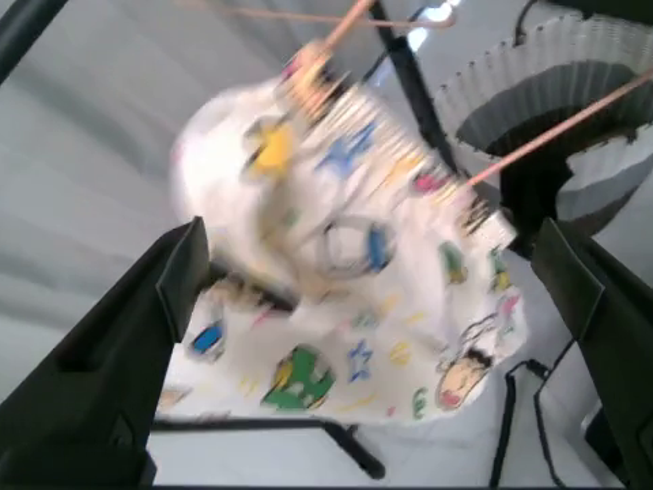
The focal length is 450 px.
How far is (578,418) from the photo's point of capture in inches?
39.55

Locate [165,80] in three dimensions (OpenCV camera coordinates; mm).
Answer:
(-386, -394, 1063)

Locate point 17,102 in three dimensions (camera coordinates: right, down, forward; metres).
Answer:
(-0.601, -0.277, 0.860)

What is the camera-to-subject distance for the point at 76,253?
3.870 ft

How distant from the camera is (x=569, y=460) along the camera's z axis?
99.8cm

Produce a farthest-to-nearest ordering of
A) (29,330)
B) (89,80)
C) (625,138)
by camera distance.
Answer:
(29,330) > (89,80) > (625,138)

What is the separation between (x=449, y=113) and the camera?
3.315 feet

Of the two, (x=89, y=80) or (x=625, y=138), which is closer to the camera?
(x=625, y=138)

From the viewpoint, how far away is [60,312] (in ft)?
4.039

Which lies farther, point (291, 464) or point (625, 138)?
point (291, 464)

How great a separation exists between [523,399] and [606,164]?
1.968 ft

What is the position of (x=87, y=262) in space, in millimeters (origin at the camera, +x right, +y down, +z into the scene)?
(-658, 47, 1223)

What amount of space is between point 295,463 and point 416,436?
0.366 m

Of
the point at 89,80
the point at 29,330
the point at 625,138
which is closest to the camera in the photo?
the point at 625,138

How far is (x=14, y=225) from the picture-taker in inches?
39.21

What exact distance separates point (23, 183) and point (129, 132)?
0.256 meters

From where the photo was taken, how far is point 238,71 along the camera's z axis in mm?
1205

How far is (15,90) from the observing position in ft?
2.772

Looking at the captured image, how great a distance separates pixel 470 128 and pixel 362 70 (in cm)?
57.5

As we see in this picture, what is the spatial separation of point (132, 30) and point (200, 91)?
241 mm

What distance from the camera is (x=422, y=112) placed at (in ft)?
2.612

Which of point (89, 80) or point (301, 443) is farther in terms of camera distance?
point (301, 443)

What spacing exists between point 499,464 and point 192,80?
1.218 meters
